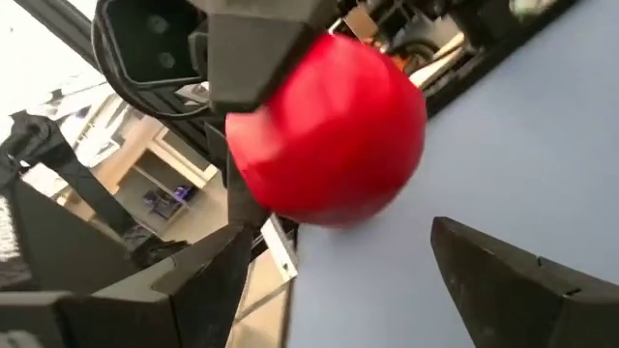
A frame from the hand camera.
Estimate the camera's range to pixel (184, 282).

approximately 6.2 centimeters

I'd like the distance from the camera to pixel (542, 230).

approximately 19.6 centimeters

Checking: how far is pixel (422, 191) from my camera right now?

approximately 31.0 centimeters

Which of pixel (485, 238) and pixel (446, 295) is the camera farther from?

pixel (446, 295)

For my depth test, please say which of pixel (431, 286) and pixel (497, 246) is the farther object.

pixel (431, 286)

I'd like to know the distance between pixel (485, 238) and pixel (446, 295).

approximately 15.4 centimeters

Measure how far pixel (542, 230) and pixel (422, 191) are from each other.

approximately 12.1 centimeters

